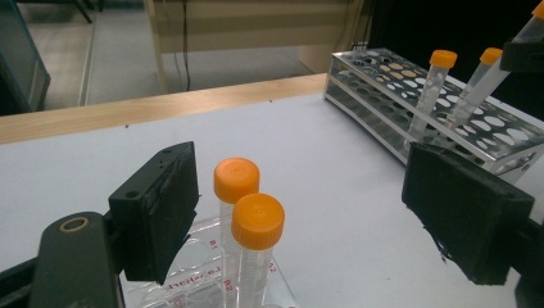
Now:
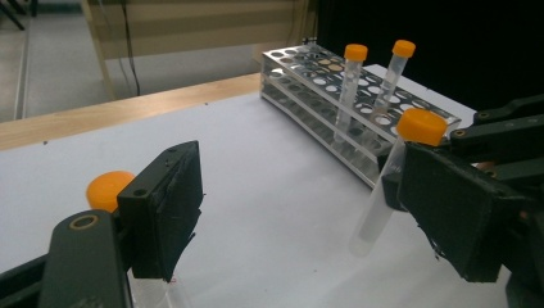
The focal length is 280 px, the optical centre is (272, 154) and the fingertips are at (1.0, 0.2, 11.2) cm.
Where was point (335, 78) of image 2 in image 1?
[404, 85]
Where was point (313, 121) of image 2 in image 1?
[381, 126]
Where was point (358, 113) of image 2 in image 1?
[438, 122]
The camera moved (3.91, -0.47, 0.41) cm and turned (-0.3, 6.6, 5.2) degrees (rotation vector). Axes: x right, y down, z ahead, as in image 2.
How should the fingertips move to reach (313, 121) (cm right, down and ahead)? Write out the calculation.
Match in image 1: (381, 126)
Lens distortion: small
Without the rotation = (381, 126) rotated by (0.3, -6.6, -5.2) degrees = (342, 118)
Parallax in x = 342 − 313 = 29 px
Pixels from centre = 342 − 272 = 70 px
Depth = (focal length × move right − pixels from centre × move ahead) / parallax = (280 × 3.91 − 70 × 0.41) / 29 = (1094.8 − 28.7) / 29 = 1066.1 / 29 = 36.8 cm
Right of the camera = (x − centre x) × depth / focal length = (313 − 272) × 36.8 / 280 = 5.4 cm
Down from the camera = (y − centre y) × depth / focal length = (121 − 154) × 36.8 / 280 = -4.3 cm
Offset = (right, down, depth) − fingertips = (5.4, -4.3, 36.8) − (1.0, 0.2, 11.2) = (4.4, -4.5, 25.6) cm
Would closing now pinch that exact spot? no
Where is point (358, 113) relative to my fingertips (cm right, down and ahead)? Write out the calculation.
Match in image 1: (438, 122)
Lens distortion: small
Without the rotation = (438, 122) rotated by (0.3, -6.6, -5.2) degrees = (394, 110)
Parallax in x = 394 − 358 = 36 px
Pixels from centre = 394 − 272 = 122 px
Depth = (focal length × move right − pixels from centre × move ahead) / parallax = (280 × 3.91 − 122 × 0.41) / 36 = (1094.8 − 50.02) / 36 = 1044.78 / 36 = 29.0 cm
Right of the camera = (x − centre x) × depth / focal length = (358 − 272) × 29.0 / 280 = 8.9 cm
Down from the camera = (y − centre y) × depth / focal length = (113 − 154) × 29.0 / 280 = -4.2 cm
Offset = (right, down, depth) − fingertips = (8.9, -4.2, 29.0) − (1.0, 0.2, 11.2) = (7.9, -4.4, 17.8) cm
Would closing now pinch that exact spot? no
